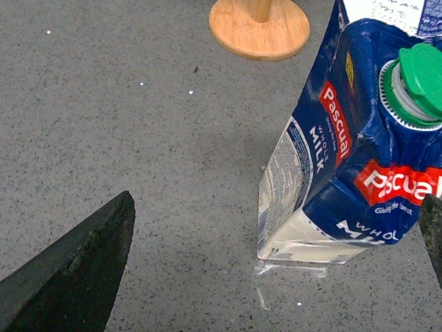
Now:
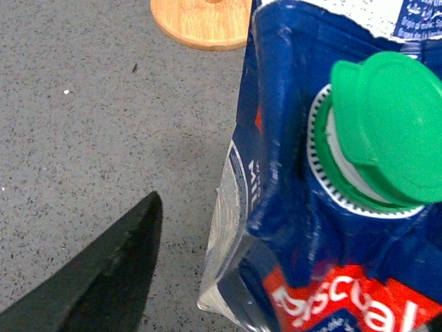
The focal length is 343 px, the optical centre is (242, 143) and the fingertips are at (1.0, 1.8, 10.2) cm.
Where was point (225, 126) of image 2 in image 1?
[268, 119]
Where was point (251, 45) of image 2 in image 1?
[325, 47]
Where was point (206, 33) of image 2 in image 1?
[255, 46]
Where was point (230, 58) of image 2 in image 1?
[273, 67]
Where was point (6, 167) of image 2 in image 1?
[96, 136]
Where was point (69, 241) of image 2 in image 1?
[145, 195]
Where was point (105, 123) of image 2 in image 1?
[172, 110]
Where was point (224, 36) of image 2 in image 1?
[269, 49]
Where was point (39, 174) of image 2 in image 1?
[121, 144]
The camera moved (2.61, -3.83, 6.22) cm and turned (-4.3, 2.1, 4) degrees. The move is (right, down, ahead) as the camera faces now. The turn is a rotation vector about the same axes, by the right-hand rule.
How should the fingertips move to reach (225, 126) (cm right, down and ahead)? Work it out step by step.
Same point in image 1: (268, 119)
Lens distortion: small
Without the rotation = (268, 119) rotated by (4.3, -2.1, -4) degrees = (253, 92)
Parallax in y = 92 - 126 = -34 px
Pixels from centre = 92 - 143 = -51 px
Depth = (focal length · move down - pixels from centre · move ahead) / parallax = (343 · (-3.83) - (-51) · 6.22) / (-34) = (-1313.69 - (-317.22)) / (-34) = -996.47 / (-34) = 29.3 cm
Right of the camera = (x - centre x) · depth / focal length = (225 - 242) · 29.3 / 343 = -1.5 cm
Down from the camera = (y - centre y) · depth / focal length = (126 - 143) · 29.3 / 343 = -1.5 cm
Offset = (right, down, depth) - fingertips = (-1.5, -1.5, 29.3) - (1.0, 1.8, 10.2) = (-2.5, -3.3, 19.1) cm
Is that point where the fingertips would close? no
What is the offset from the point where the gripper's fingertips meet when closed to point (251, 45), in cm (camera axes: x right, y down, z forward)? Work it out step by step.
Same point in image 1: (325, 47)
Lens distortion: small
Without the rotation = (325, 47) rotated by (4.3, -2.1, -4) degrees = (306, 14)
Parallax in x = 306 - 251 = 55 px
Pixels from centre = 306 - 242 = 64 px
Depth = (focal length · move right - pixels from centre · move ahead) / parallax = (343 · 2.61 - 64 · 6.22) / 55 = (895.23 - 398.08) / 55 = 497.15 / 55 = 9.0 cm
Right of the camera = (x - centre x) · depth / focal length = (251 - 242) · 9.0 / 343 = 0.2 cm
Down from the camera = (y - centre y) · depth / focal length = (45 - 143) · 9.0 / 343 = -2.6 cm
Offset = (right, down, depth) - fingertips = (0.2, -2.6, 9.0) - (1.0, 1.8, 10.2) = (-0.8, -4.4, -1.2) cm
Is that point where the fingertips would close? no
